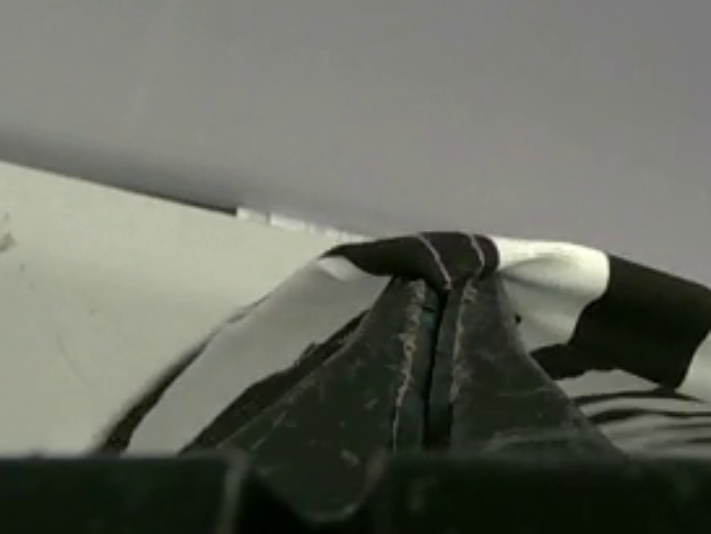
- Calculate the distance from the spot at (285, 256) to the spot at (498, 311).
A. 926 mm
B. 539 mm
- B
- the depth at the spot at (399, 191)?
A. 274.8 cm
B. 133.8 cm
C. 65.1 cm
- C
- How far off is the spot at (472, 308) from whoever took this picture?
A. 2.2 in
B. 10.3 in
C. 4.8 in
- C
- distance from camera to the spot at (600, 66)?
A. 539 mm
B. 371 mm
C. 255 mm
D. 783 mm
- A
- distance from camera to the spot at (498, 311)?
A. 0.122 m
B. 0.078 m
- A
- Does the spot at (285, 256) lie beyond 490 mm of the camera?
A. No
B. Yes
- B
